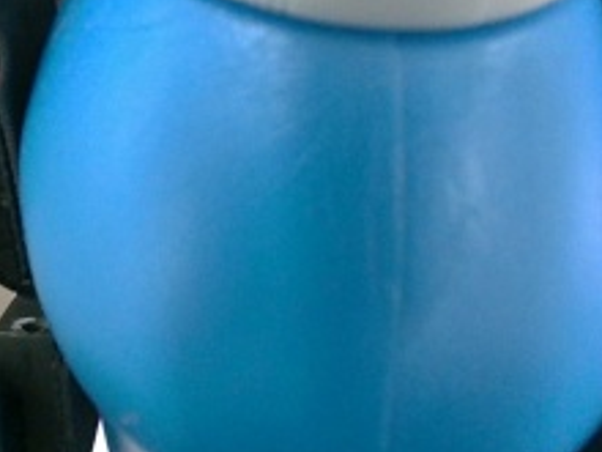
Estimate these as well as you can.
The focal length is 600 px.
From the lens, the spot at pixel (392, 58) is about 5 cm away.
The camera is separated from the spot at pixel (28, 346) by 7 cm.
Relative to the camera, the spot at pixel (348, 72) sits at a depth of 5 cm.
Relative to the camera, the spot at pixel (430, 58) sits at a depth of 5 cm.
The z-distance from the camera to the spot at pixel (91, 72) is 5 cm.
